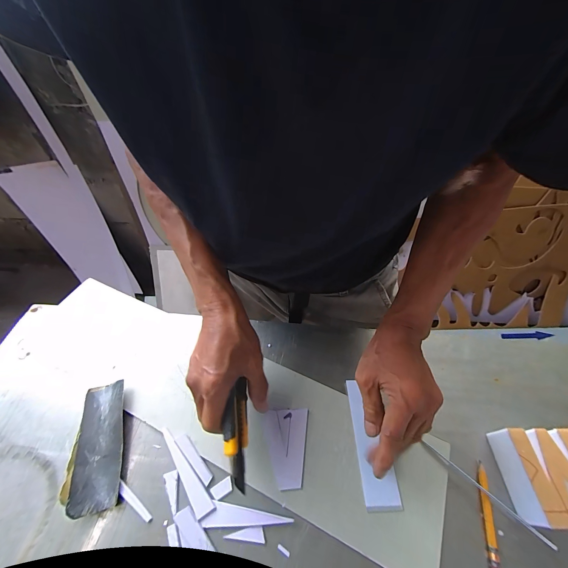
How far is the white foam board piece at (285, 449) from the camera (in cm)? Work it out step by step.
Edge pixels: (285, 409), (287, 491)
True span ≈ 9.8 cm
Apparent span = √((287 - 285)² + (491 - 409)²) = 82 px
Focal length ≈ 270 px
Distance from the camera = focal length · true span / apparent span = 270 · 9.8 / 82 = 32.3 cm
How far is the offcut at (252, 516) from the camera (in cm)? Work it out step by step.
Edge pixels: (201, 520), (293, 520)
True span ≈ 9.9 cm
Apparent span = 293 - 201 = 92 px
Distance from the camera = focal length · true span / apparent span = 270 · 9.9 / 92 = 29.1 cm
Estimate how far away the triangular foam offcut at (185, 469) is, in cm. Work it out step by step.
Edge pixels: (166, 429), (203, 518)
True span ≈ 11.1 cm
Apparent span = √((203 - 166)² + (518 - 429)²) = 96 px
Distance from the camera = focal length · true span / apparent span = 270 · 11.1 / 96 = 31.2 cm
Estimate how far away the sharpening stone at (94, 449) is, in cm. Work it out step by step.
Edge pixels: (105, 385), (90, 515)
True span ≈ 16.0 cm
Apparent span = √((105 - 90)² + (515 - 385)²) = 131 px
Distance from the camera = focal length · true span / apparent span = 270 · 16.0 / 131 = 33.0 cm
